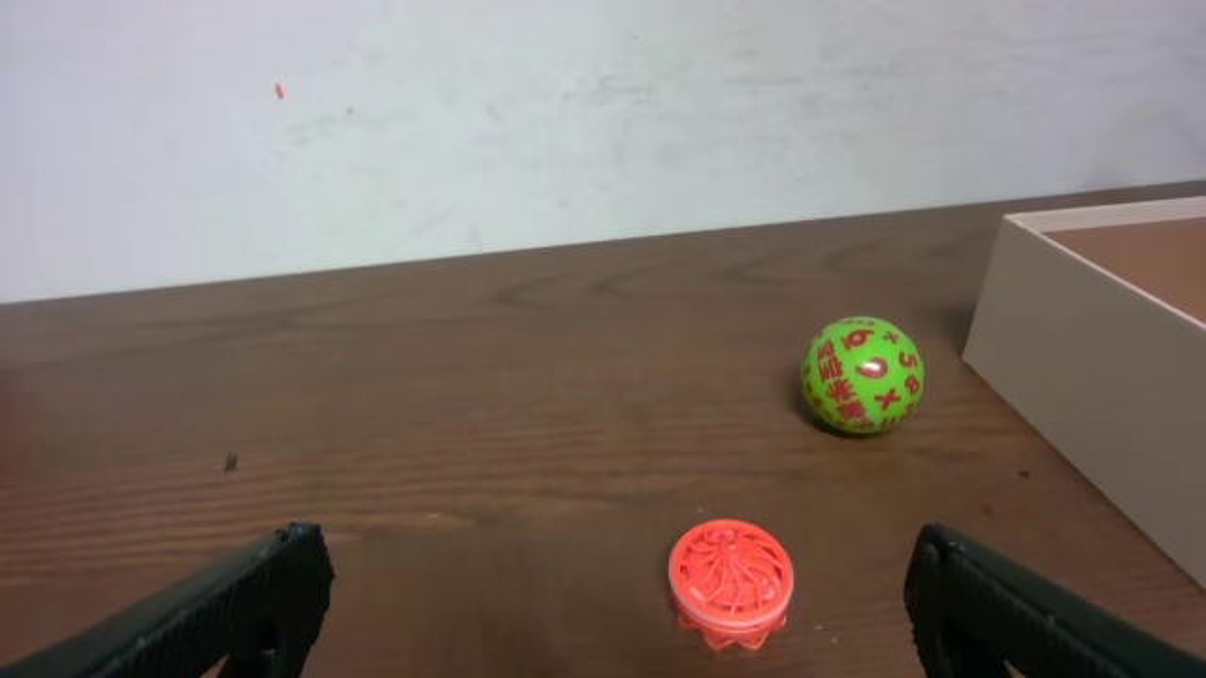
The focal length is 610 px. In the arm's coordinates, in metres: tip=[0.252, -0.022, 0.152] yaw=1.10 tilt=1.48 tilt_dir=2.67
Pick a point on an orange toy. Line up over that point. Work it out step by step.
Orange toy: pixel (730, 564)
Where the gripper would land: below the image
Gap right in the image ≈ 0.046 m
Gap up in the image ≈ 0.109 m
Image right, in the arm's axes = (cos(yaw), sin(yaw)) = (cos(1.10), sin(1.10)) = (0.454, 0.891)
Image up, in the arm's axes = (-sin(yaw), cos(yaw)) = (-0.891, 0.454)
Move = gap right × image right + gap up × image up = 0.046 × (0.454, 0.891) + 0.109 × (-0.891, 0.454) = (-0.076, 0.090) m
Target = tip + move = (0.252, -0.022) + (-0.076, 0.090) = (0.176, 0.068) m
Distance to move = √((-0.076)² + 0.090²) = 0.118 m
Already lined up (within 0.02 m)? 0.118 ≥ 0.02, so no
